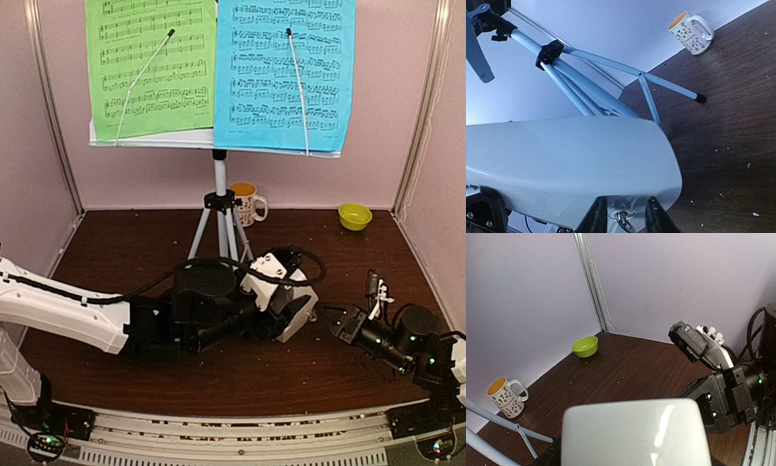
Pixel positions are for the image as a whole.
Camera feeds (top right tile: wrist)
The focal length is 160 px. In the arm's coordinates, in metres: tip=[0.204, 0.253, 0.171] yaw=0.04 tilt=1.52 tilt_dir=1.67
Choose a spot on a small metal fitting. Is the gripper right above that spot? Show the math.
Small metal fitting: at (621, 220)
Spot straight below the gripper: (626, 203)
Gap right in the image ~ -0.017 m
Gap up in the image ~ -0.001 m
Image right, in the arm's axes = (cos(yaw), sin(yaw)) = (cos(0.04), sin(0.04)) = (0.999, 0.040)
Image up, in the arm's axes = (-sin(yaw), cos(yaw)) = (-0.040, 0.999)
Move = gap right * image right + gap up * image up = -0.017 * (0.999, 0.040) + (-0.001) * (-0.040, 0.999) = (-0.017, -0.002) m
Target = tip + move = (0.204, 0.253) + (-0.017, -0.002) = (0.187, 0.251) m
Length of the move = sqrt((-0.017)**2 + (-0.002)**2) = 0.017 m
Lined up (within 0.02 m)? 0.017 < 0.02, so yes
